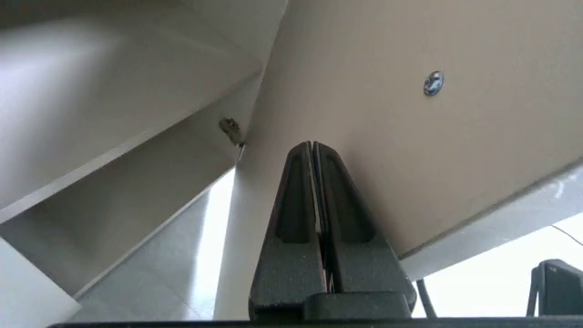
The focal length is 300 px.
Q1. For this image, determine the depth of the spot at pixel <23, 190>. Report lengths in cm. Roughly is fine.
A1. Seen from the camera, the spot at pixel <23, 190> lies at a depth of 26 cm.

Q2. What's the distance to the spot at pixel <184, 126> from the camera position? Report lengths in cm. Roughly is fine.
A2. The distance from the camera to the spot at pixel <184, 126> is 69 cm.

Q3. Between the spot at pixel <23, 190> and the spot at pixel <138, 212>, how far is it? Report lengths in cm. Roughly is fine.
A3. Taking depth into account, the spot at pixel <138, 212> and the spot at pixel <23, 190> are 31 cm apart.

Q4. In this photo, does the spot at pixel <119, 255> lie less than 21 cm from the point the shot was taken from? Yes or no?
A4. No

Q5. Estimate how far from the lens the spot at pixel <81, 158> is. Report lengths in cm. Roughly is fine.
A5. The spot at pixel <81, 158> is at a depth of 29 cm.

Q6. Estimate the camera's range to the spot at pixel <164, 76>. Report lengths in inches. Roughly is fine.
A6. The camera sees the spot at pixel <164, 76> at a depth of 16 in.

